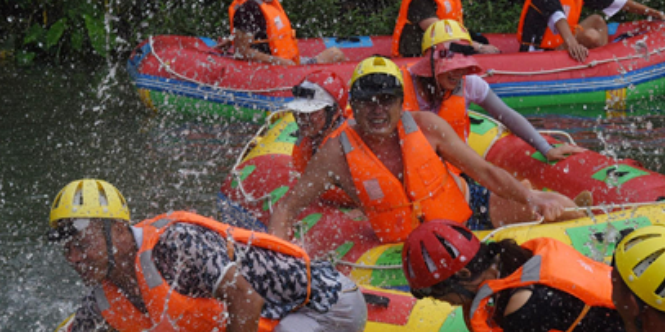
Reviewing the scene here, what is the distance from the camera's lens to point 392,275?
20.1 feet

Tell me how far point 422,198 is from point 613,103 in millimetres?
5086

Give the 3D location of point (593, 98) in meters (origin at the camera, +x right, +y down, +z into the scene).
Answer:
(2.25, -0.58, 10.83)

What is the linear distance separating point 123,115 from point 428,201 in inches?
228

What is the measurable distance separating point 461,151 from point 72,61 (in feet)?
29.9

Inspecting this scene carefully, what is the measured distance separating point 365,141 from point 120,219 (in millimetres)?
1831

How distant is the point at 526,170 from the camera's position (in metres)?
7.35

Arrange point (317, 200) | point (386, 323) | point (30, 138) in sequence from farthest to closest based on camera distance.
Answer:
point (30, 138)
point (317, 200)
point (386, 323)

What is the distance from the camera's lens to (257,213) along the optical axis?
7.00m

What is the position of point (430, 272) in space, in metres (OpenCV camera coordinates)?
(0.33, 0.35, 4.21)

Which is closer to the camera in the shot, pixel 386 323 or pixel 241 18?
pixel 386 323

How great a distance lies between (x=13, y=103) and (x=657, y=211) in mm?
7509

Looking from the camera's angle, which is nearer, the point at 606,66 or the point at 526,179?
the point at 526,179

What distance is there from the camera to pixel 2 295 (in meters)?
7.02

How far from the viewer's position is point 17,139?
1059 centimetres

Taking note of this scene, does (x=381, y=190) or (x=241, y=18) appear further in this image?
(x=241, y=18)

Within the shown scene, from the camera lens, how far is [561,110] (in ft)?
35.6

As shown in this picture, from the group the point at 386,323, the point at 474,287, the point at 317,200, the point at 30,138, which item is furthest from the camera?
the point at 30,138

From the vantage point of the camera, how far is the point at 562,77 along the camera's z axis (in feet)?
35.2

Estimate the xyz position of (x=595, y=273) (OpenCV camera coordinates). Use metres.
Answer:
(0.90, 0.37, 4.26)

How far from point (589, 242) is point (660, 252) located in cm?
287

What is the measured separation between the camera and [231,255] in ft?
15.3

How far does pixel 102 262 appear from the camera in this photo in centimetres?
460
